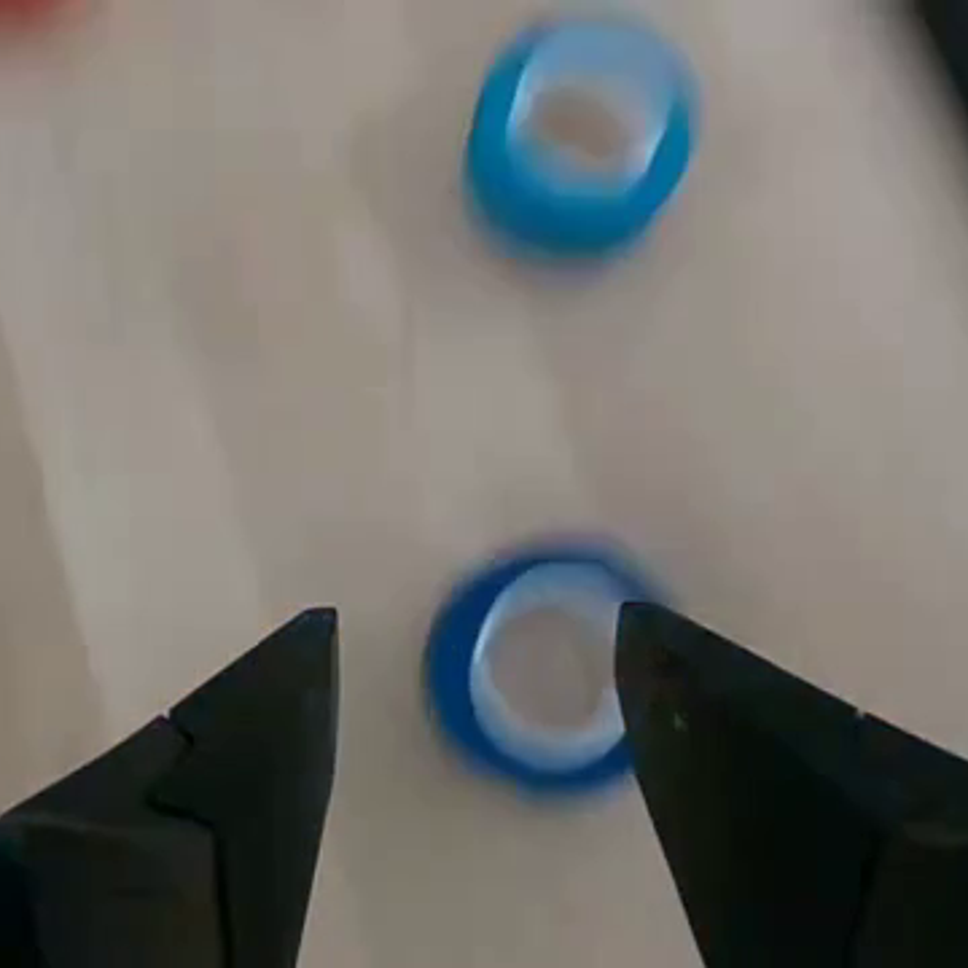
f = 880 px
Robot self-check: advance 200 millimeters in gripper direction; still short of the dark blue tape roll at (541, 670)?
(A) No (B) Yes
A
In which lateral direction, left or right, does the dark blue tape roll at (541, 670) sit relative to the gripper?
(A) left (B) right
B
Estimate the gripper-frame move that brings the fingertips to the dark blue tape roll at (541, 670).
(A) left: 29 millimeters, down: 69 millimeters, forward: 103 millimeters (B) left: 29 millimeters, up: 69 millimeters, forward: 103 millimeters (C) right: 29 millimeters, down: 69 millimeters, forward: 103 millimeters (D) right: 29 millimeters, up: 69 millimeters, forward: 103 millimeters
C
